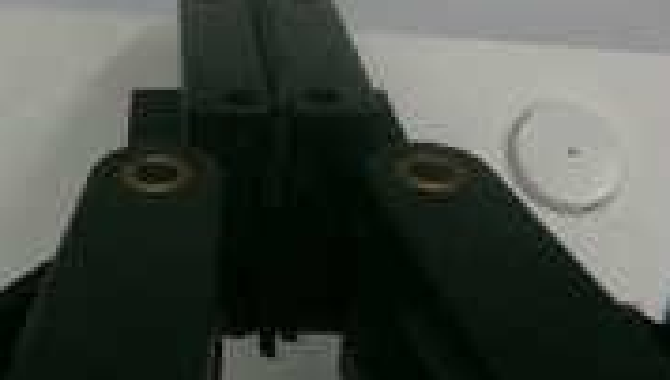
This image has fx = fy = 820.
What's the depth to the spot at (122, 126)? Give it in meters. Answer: 0.11
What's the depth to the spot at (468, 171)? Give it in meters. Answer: 0.08
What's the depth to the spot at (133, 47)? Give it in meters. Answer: 0.11
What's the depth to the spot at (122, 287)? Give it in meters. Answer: 0.06
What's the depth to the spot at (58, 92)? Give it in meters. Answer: 0.11
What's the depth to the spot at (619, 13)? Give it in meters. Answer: 0.16
